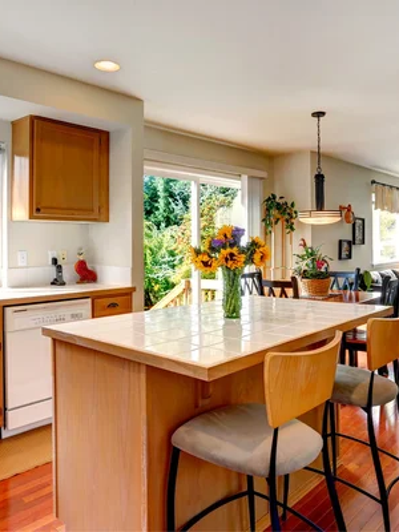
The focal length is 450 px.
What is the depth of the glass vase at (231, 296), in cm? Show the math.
Endpoints: (232, 268), (230, 319)
Actual size ≈ 24.3 cm
Apparent size = sqrt((232 - 230)^2 + (319 - 268)^2) = 51 px
Depth = focal length * actual size / apparent size = 450 * 24.3 / 51 = 214.4 cm
